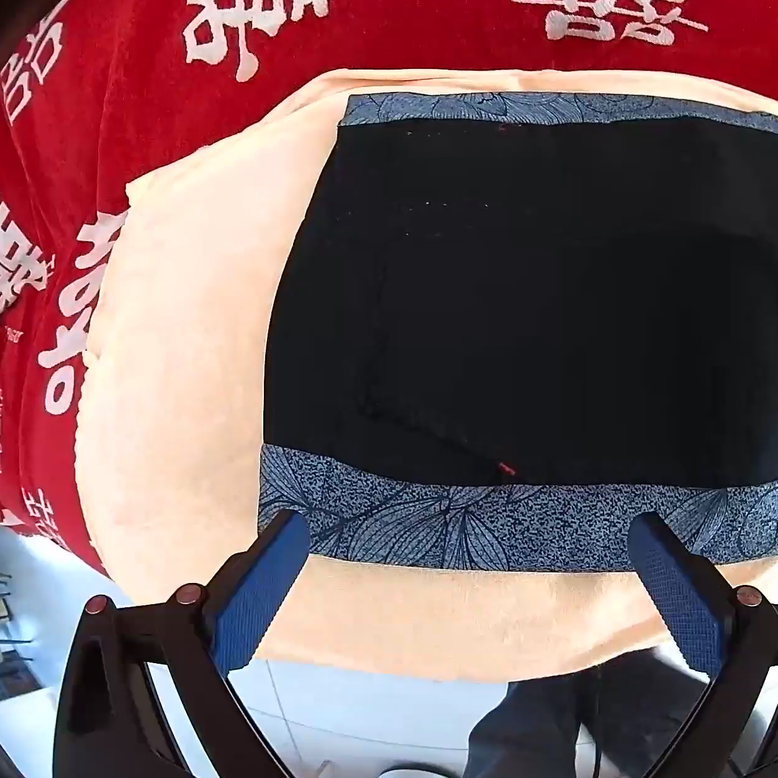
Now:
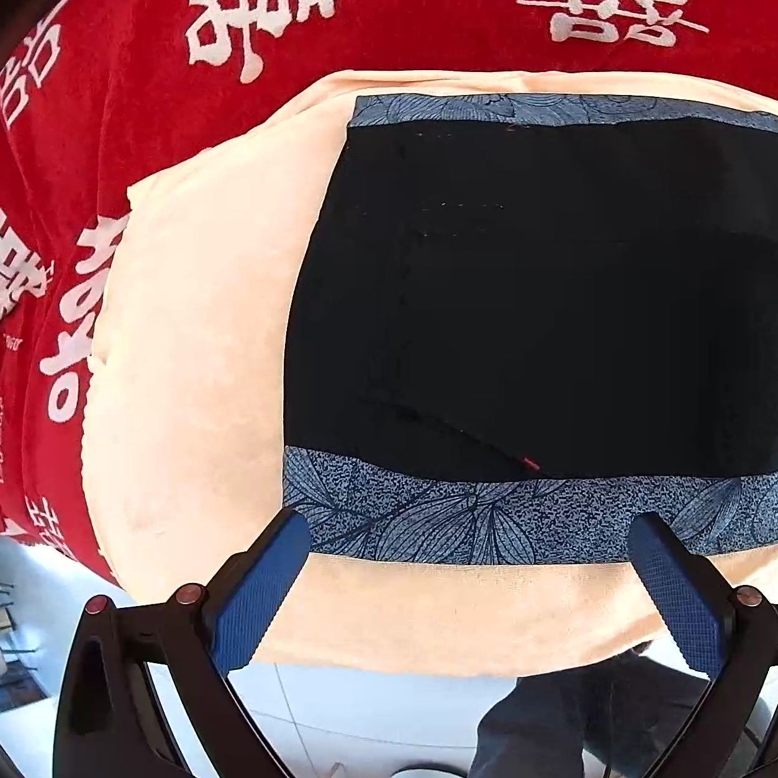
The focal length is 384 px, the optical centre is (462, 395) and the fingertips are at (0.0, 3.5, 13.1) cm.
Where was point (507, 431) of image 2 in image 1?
[482, 432]
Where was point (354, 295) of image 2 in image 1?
[334, 293]
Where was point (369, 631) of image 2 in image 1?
[346, 631]
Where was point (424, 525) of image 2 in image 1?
[396, 527]
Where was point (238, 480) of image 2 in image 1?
[220, 478]
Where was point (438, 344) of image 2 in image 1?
[418, 343]
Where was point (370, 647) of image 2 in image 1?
[348, 647]
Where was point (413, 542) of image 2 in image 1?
[385, 544]
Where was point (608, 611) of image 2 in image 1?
[588, 620]
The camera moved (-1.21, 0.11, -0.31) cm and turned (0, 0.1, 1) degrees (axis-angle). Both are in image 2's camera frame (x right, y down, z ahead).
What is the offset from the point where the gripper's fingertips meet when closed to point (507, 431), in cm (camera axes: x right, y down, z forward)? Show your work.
Same point in image 1: (482, 432)
Lens distortion: small
Without the rotation = (482, 432) rotated by (0, -0.1, -1) degrees = (482, 432)
Shift in x = 482 − 507 = -25 px
Pixels from centre = 482 − 462 = 20 px
Depth = (focal length × move right − pixels from centre × move ahead) / shift = (384 × (-1.21) − 20 × (-0.31)) / (-25) = (-464.64 − (-6.2)) / (-25) = -458.44 / (-25) = 18.3 cm
Right of the camera = (x − centre x) × depth / focal length = (507 − 462) × 18.3 / 384 = 2.1 cm
Down from the camera = (y − centre y) × depth / focal length = (431 − 395) × 18.3 / 384 = 1.7 cm
From the fingertips = (right, down, depth) − fingertips = (2.1, 1.7, 18.3) − (0.0, 3.5, 13.1) = (2.1, -1.8, 5.2) cm
Between the fingers? no
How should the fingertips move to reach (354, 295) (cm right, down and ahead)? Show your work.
Same point in image 1: (334, 293)
Lens distortion: too large to triangulate
Estimated depth ≈ 21.1 cm
Right of the camera ≈ -6.3 cm
Down from the camera ≈ -5.8 cm
From the fingertips = (right, down, depth) − fingertips = (-6.3, -5.8, 21.1) − (0.0, 3.5, 13.1) = (-6.3, -9.3, 8.0) cm
Between the fingers? no
